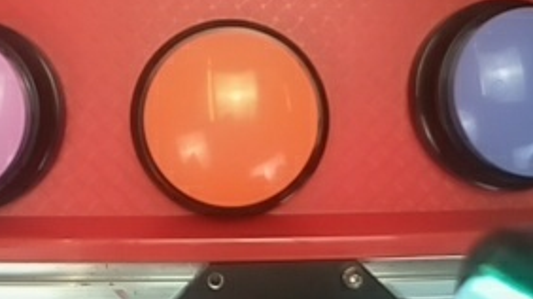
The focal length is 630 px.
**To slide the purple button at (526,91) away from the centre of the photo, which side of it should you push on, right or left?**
left

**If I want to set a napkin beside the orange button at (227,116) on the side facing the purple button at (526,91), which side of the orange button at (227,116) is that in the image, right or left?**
right

